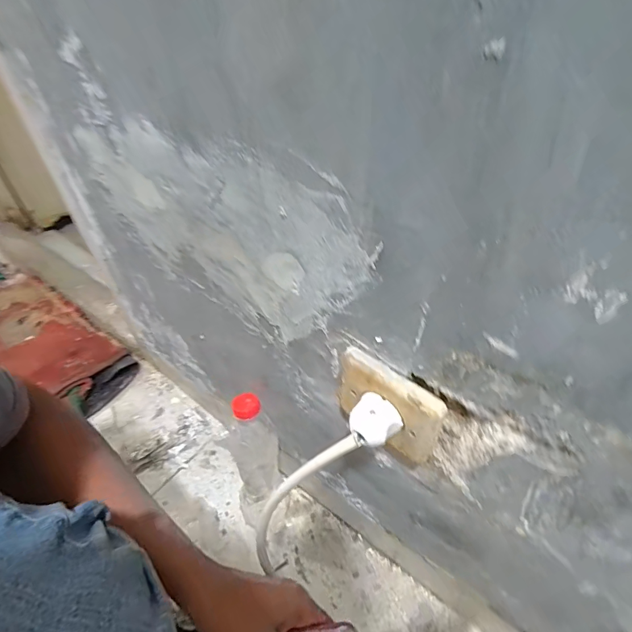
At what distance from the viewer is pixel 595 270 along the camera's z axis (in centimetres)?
16.0

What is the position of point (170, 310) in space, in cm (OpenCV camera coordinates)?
(-18.0, -0.7, 50.9)

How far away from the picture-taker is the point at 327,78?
18.4 cm

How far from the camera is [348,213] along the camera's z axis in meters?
0.226

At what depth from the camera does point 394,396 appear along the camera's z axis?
281 mm

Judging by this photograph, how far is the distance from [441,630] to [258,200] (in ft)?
1.789

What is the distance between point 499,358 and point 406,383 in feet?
0.230

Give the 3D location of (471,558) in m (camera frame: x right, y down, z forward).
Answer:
(0.144, 0.225, 0.383)

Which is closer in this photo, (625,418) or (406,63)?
(406,63)

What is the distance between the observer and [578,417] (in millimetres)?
209

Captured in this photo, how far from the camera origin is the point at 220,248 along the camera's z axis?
0.345 meters

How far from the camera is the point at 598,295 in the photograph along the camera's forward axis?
0.544ft

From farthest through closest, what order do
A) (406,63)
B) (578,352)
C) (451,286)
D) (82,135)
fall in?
(82,135)
(451,286)
(578,352)
(406,63)

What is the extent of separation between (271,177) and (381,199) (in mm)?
75

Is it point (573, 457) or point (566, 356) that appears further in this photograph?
point (573, 457)

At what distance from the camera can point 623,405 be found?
0.188 m

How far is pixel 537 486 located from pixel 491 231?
0.178 meters

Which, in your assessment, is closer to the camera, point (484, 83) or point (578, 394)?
point (484, 83)

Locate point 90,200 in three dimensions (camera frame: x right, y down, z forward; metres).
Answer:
(-0.262, -0.134, 0.479)

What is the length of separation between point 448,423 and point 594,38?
23.0cm

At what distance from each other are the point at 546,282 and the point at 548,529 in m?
0.197

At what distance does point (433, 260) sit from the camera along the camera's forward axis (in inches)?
8.20

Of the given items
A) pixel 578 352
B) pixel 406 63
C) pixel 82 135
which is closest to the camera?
pixel 406 63
